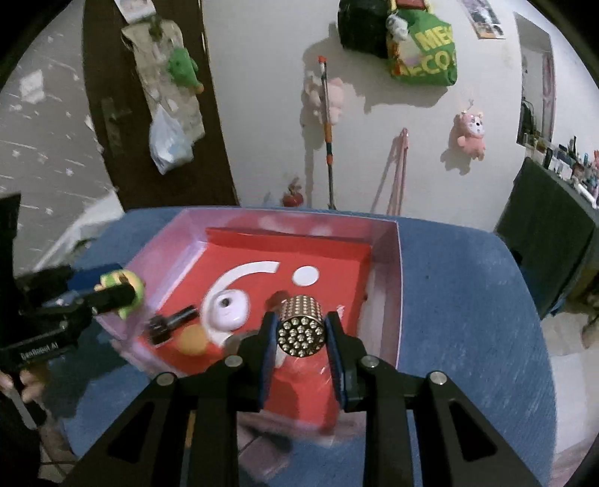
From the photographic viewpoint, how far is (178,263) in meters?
0.330

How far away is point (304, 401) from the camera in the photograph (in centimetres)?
17.7

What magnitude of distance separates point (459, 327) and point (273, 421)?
0.715ft

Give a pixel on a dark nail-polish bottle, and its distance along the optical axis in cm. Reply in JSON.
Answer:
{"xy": [170, 324], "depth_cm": 23.2}

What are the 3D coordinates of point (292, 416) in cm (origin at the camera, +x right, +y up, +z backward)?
(-0.7, -13.5, -16.6)

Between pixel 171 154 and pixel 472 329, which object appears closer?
pixel 472 329

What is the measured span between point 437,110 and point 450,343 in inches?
45.24

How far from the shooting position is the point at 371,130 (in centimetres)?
100.3

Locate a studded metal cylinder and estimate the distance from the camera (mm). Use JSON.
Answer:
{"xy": [300, 327], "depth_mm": 108}

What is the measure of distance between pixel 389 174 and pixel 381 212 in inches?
9.89

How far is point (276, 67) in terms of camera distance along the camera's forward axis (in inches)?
34.68

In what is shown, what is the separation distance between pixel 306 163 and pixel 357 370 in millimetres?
1321

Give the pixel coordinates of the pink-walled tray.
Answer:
[391, 285]

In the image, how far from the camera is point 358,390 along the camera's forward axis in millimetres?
66

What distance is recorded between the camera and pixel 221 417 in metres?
0.048

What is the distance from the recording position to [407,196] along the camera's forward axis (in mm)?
1186

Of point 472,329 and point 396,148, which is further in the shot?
point 396,148

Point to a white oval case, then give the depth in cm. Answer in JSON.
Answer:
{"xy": [228, 311], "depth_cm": 23.2}

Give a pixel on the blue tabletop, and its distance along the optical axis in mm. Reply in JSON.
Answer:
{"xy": [461, 300], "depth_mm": 234}

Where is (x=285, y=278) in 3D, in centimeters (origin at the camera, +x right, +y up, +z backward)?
(-1.8, -2.3, -29.3)

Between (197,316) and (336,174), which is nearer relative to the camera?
(197,316)

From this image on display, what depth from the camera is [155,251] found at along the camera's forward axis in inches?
11.15
